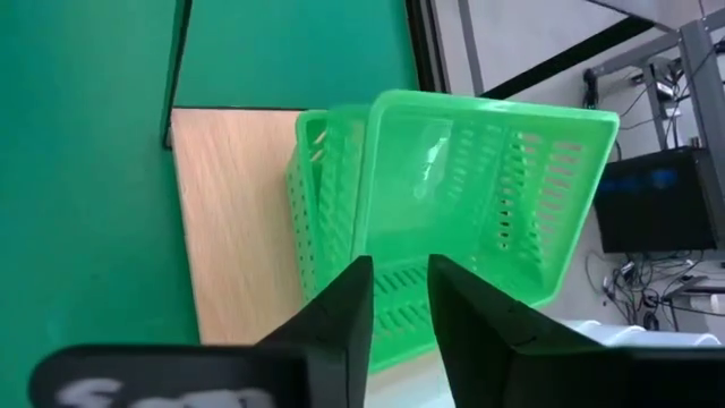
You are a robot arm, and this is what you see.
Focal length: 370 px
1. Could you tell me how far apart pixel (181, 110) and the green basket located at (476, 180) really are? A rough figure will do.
18 cm
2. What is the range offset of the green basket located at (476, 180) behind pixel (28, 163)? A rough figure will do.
6 cm
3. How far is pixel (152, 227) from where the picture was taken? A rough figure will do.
21 cm
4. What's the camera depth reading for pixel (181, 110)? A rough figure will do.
18 cm
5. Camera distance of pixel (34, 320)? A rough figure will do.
18 cm
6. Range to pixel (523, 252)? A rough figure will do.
23 cm
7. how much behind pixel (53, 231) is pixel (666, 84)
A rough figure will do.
199 cm
